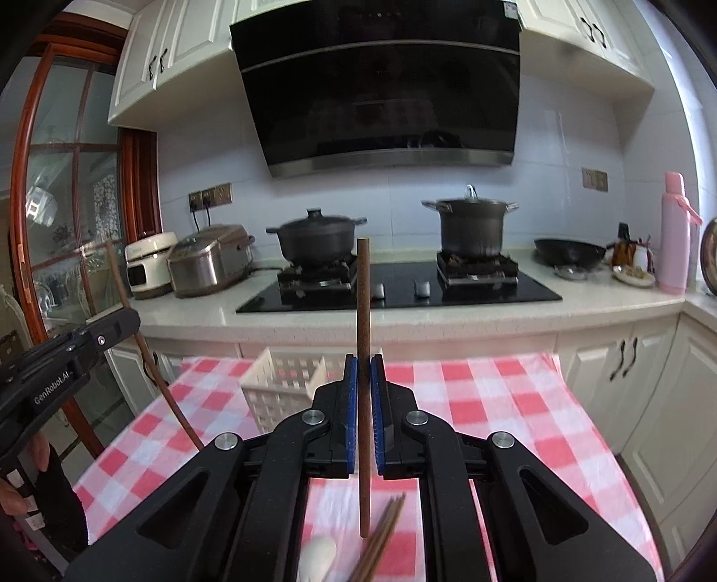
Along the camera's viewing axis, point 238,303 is 717 mm out.
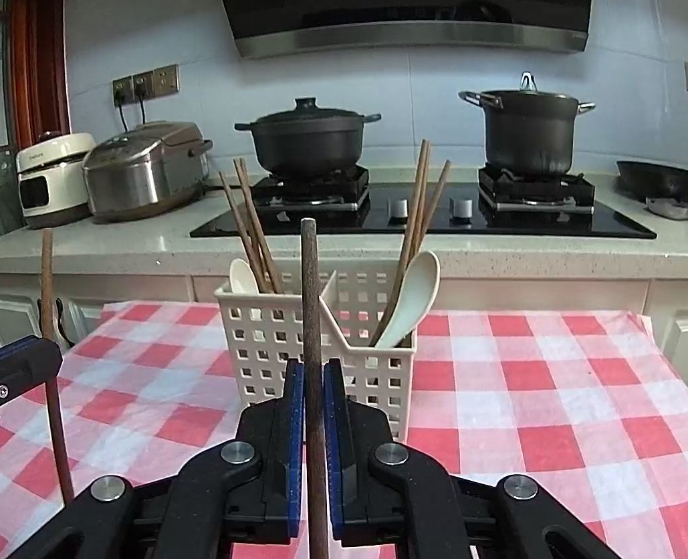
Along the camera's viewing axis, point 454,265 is 537 mm out.
